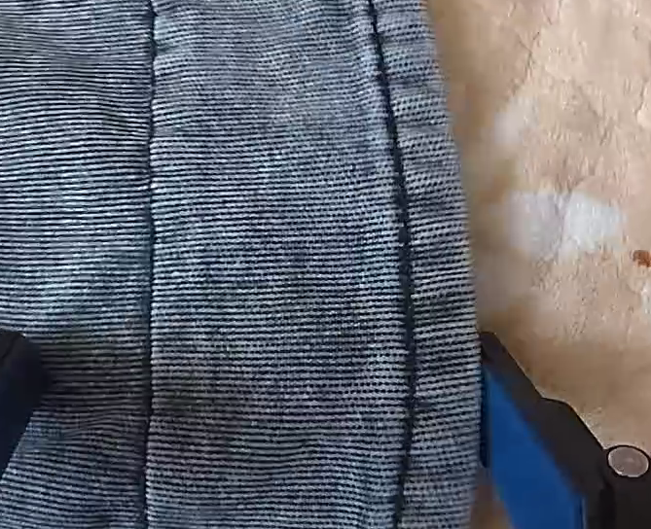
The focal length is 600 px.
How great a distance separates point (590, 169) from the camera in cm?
13.2

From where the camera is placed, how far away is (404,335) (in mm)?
112

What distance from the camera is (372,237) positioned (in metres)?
0.116

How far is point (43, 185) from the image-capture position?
0.116 m

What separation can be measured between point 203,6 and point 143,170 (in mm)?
42

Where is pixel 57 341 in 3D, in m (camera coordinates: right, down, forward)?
(-0.053, 0.017, 0.112)

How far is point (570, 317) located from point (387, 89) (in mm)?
64

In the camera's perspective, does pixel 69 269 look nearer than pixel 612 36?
Yes

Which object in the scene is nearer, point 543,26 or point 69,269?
point 69,269

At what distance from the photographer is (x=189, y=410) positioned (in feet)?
0.362

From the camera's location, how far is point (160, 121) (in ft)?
0.394

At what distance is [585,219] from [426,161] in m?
0.043

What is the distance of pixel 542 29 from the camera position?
0.140 metres

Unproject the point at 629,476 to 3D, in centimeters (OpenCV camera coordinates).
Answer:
(4.4, 3.2, 7.5)

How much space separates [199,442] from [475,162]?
0.083 meters

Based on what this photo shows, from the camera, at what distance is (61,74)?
0.121 metres

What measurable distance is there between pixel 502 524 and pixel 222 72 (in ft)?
0.379

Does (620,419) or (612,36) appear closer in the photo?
(620,419)

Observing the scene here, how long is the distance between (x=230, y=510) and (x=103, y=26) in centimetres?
10.9

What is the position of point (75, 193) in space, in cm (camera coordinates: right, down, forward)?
(-5.2, -1.4, 11.6)

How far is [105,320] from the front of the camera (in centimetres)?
11.3
